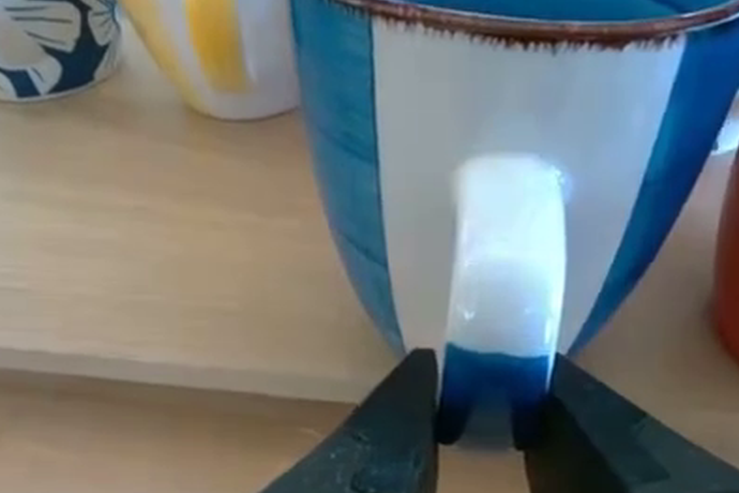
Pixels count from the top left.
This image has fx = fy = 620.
Input: Turning the photo upside down by flipping it top to bottom, on which side would the blue mug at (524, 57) appear, right or left?
a) left
b) right
Output: b) right
Input: If pixel rows were numbered from the bottom of the photo upward, which of the handle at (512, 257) or the blue mug would sit on a higher-numbered row?
a) the blue mug
b) the handle
Output: a) the blue mug
Input: If the image centre were the origin and the x-axis pointed right, would the blue mug's x value be negative or positive?
a) negative
b) positive
Output: b) positive
